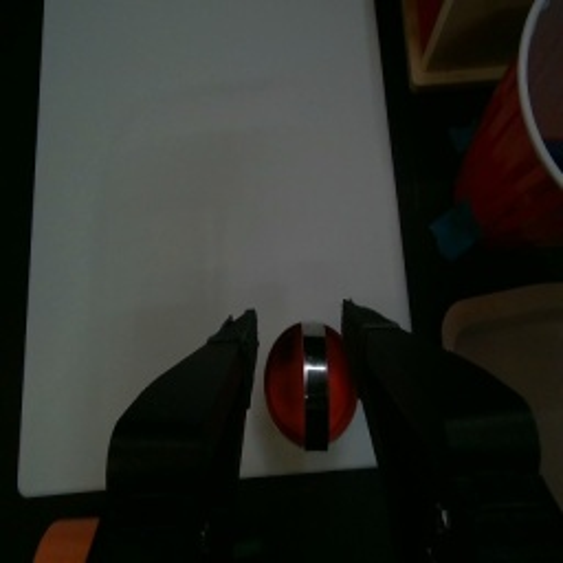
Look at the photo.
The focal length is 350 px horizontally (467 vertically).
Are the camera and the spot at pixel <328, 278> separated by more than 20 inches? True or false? false
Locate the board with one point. <177, 199>
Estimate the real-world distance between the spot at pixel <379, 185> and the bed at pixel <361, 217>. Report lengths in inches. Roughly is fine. This photo doesn't show any bed.
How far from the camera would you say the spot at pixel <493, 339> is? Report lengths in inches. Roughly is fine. 10 inches
